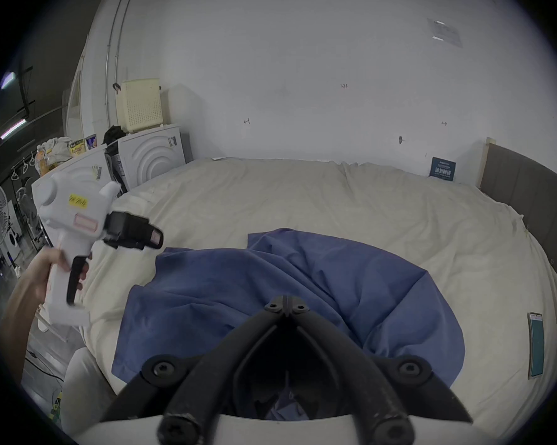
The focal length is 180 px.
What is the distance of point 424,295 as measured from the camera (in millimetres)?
159

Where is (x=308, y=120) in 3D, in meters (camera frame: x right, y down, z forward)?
(0.172, -0.610, 0.936)

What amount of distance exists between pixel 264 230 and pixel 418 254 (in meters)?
0.335

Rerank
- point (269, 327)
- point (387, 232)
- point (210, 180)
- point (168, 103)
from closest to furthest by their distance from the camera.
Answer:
point (269, 327)
point (387, 232)
point (210, 180)
point (168, 103)

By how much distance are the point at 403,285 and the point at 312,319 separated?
17.9cm

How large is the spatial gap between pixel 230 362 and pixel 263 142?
4.021ft

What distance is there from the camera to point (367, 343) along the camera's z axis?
15.3 cm

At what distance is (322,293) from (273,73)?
3.953 feet

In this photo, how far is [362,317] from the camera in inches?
7.01

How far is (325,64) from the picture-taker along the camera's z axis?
716 millimetres

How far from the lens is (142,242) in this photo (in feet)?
0.735

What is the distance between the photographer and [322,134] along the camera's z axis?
0.948 m

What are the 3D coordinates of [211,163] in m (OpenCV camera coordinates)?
(-0.434, -0.374, 1.049)

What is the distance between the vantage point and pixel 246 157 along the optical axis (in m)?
1.235

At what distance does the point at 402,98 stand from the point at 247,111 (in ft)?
3.198

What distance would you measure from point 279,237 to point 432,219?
1.402 feet

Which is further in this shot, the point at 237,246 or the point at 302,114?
the point at 302,114

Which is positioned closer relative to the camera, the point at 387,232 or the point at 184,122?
the point at 387,232

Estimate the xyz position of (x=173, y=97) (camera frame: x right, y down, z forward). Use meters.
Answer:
(-0.989, -1.147, 1.191)

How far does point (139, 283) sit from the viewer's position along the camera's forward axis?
0.272 m

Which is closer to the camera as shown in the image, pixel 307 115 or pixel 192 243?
pixel 192 243

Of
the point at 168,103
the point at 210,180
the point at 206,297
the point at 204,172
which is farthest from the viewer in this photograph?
the point at 168,103

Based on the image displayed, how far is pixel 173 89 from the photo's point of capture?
114.7 cm
